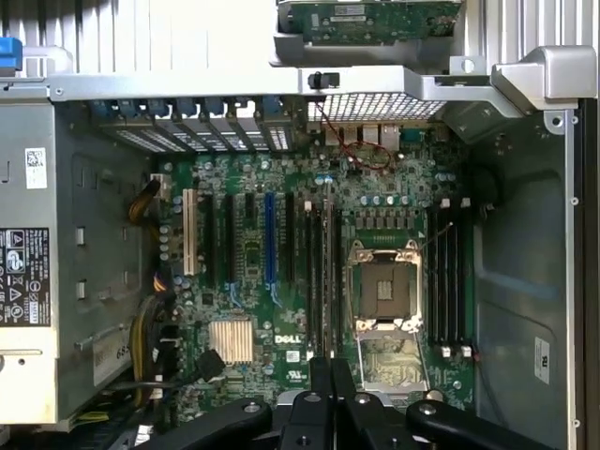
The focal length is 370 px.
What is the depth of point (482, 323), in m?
0.363
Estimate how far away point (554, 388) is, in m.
0.252
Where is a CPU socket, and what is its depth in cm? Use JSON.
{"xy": [384, 278], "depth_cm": 38.0}
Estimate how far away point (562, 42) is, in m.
0.397
